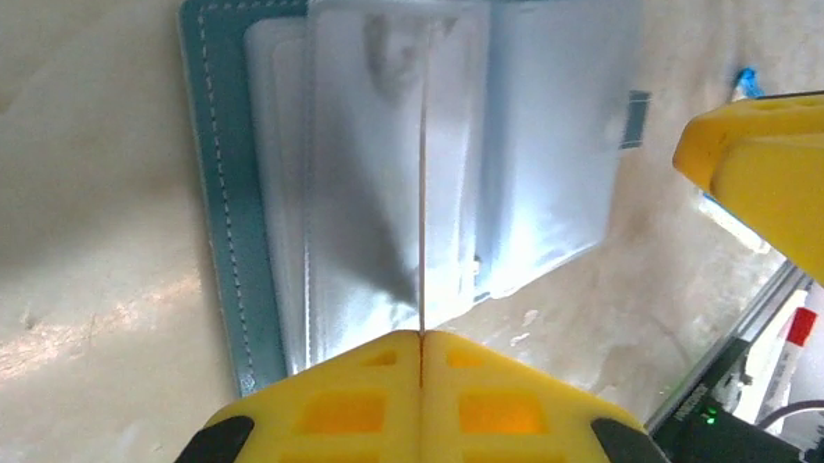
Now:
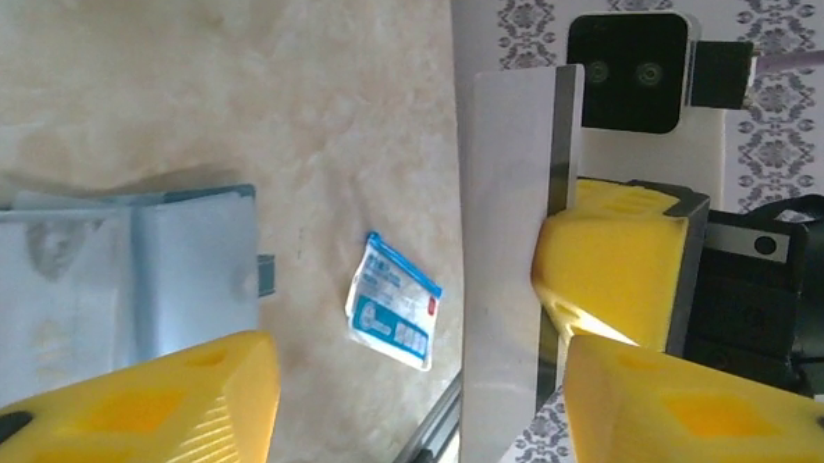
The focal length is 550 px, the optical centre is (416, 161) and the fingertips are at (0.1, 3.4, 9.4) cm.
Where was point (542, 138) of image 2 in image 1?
out of view
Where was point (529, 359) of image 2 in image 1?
out of view
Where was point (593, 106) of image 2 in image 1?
out of view
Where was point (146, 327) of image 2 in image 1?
[496, 182]
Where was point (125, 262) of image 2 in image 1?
[479, 86]
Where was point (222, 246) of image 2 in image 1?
[590, 69]
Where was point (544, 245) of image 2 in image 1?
out of view
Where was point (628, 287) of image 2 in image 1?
out of view
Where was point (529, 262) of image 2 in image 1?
out of view
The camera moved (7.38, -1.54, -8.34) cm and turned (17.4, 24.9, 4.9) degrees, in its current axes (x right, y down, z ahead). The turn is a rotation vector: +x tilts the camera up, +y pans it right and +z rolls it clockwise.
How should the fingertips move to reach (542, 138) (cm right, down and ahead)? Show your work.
Match in image 1: out of view, so can't triangulate
Estimated depth ~ 11.7 cm
Right of the camera = (x - centre x) * depth / focal length = (542 - 416) * 11.7 / 550 = 2.7 cm
Down from the camera = (y - centre y) * depth / focal length = (138 - 161) * 11.7 / 550 = -0.5 cm
From the fingertips = (right, down, depth) - fingertips = (2.7, -0.5, 11.7) - (0.1, 3.4, 9.4) = (2.6, -3.9, 2.3) cm
Between the fingers? no
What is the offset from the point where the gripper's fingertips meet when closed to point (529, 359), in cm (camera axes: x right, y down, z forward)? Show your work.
Match in image 1: out of view, so can't triangulate
Estimated depth ~ 12.5 cm
Right of the camera = (x - centre x) * depth / focal length = (529 - 416) * 12.5 / 550 = 2.6 cm
Down from the camera = (y - centre y) * depth / focal length = (359 - 161) * 12.5 / 550 = 4.5 cm
From the fingertips = (right, down, depth) - fingertips = (2.6, 4.5, 12.5) - (0.1, 3.4, 9.4) = (2.5, 1.1, 3.1) cm
Between the fingers? no
